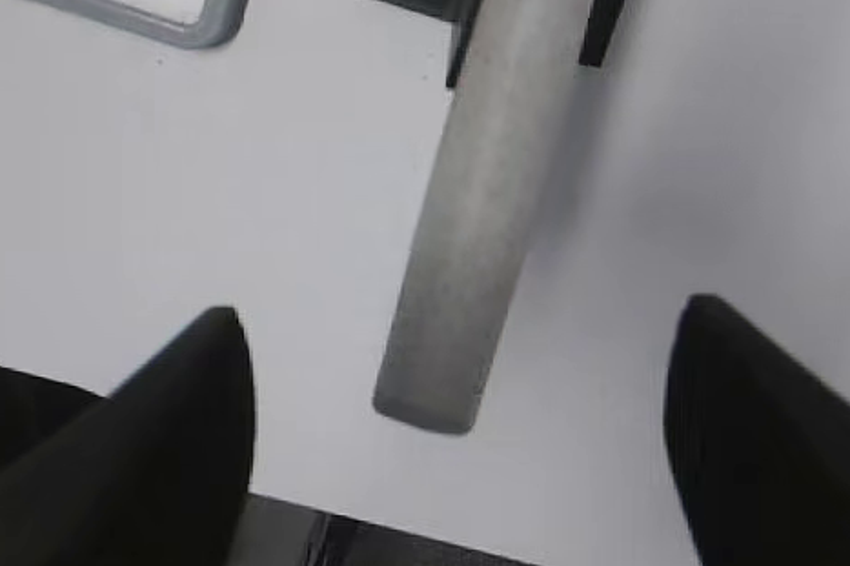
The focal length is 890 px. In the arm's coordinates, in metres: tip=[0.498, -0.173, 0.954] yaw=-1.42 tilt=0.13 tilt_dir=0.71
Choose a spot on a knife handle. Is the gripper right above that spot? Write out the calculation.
Knife handle: at (499, 133)
Spot straight below the gripper: (473, 297)
Gap right in the image ≈ 0.004 m
Gap up in the image ≈ 0.027 m
Image right, in the arm's axes = (cos(yaw), sin(yaw)) = (cos(-1.42), sin(-1.42)) = (0.150, -0.989)
Image up, in the arm's axes = (-sin(yaw), cos(yaw)) = (0.989, 0.150)
Move = gap right * image right + gap up * image up = 0.004 * (0.150, -0.989) + 0.027 * (0.989, 0.150) = (0.027, 0.000) m
Goal = tip + move = (0.498, -0.173) + (0.027, 0.000) = (0.525, -0.173) m
Distance to move = sqrt(0.027^2 + 0.000^2) = 0.027 m
Lined up (within 0.02 m)? 0.027 >= 0.02, so no
